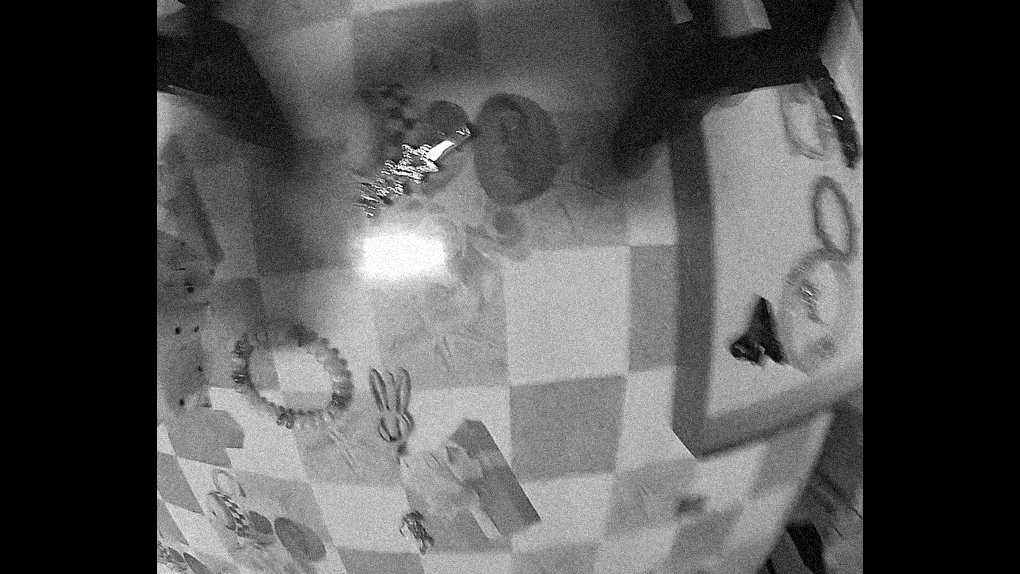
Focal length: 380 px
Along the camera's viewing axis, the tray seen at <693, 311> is 16.8 centimetres out.
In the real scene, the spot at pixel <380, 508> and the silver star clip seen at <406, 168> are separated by 19.0 centimetres, point to point.
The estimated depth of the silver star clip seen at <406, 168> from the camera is 15.6 centimetres.
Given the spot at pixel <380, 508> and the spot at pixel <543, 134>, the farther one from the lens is the spot at pixel <380, 508>.
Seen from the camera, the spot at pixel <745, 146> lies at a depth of 16.4 centimetres.
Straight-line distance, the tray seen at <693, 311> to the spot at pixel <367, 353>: 15.9 centimetres.
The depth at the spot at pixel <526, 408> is 18.2 centimetres.
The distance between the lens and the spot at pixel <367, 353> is 16.9 centimetres.
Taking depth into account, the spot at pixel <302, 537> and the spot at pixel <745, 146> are 36.4 centimetres apart.
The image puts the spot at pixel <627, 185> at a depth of 16.7 centimetres.
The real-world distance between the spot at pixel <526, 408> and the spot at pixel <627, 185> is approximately 11.9 centimetres.
